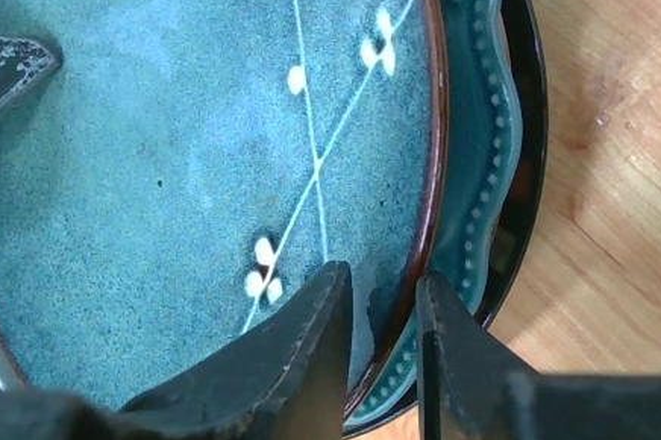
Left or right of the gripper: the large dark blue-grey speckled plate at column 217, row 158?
That's left.
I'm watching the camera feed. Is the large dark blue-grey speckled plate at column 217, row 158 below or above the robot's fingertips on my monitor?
In the image, the large dark blue-grey speckled plate at column 217, row 158 is above the robot's fingertips.
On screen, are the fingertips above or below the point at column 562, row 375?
The fingertips appear above the point at column 562, row 375 in the camera image.
